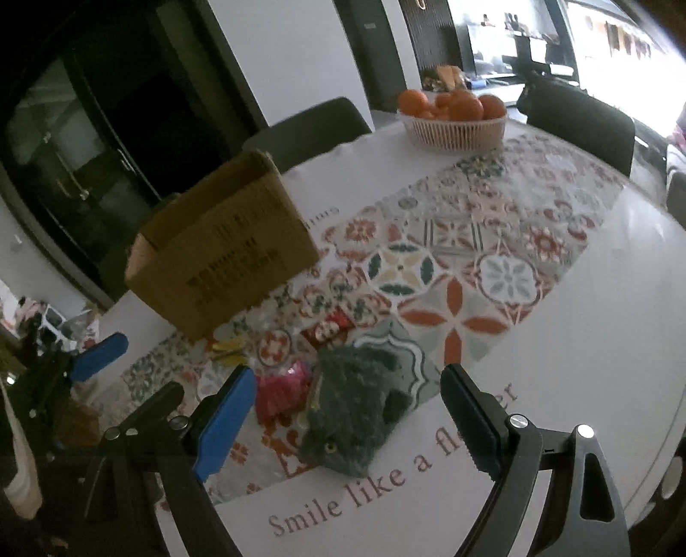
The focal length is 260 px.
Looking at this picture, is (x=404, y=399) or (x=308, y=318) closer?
(x=404, y=399)

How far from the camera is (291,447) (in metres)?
0.229

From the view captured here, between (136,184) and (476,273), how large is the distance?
63.14 inches

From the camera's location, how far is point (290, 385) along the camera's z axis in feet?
0.807

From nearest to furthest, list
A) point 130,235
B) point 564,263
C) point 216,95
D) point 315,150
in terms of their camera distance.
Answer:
point 564,263 < point 315,150 < point 216,95 < point 130,235

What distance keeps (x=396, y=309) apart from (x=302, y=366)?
119 mm

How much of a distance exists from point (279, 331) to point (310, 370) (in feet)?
0.246

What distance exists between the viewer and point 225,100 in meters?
1.066

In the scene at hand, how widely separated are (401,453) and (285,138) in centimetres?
71.8

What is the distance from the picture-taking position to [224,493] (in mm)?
209

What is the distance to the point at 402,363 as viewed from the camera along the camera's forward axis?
0.824 feet

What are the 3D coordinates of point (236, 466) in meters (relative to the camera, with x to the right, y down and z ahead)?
(-0.122, 0.188, 0.227)

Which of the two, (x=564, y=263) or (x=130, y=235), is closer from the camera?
(x=564, y=263)

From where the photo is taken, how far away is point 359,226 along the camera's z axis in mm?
388

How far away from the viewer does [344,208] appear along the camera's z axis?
427 mm

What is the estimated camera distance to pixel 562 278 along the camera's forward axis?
0.242 m

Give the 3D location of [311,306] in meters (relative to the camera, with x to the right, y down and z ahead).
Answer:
(-0.044, 0.015, 0.325)

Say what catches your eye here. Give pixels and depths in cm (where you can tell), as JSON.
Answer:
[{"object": "fuzzy green toy", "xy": [352, 411], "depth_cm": 20.9}, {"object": "table", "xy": [579, 343]}, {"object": "open cardboard box", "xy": [223, 253], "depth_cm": 28.4}, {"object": "flowery cloth", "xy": [450, 274], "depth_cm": 29.4}]
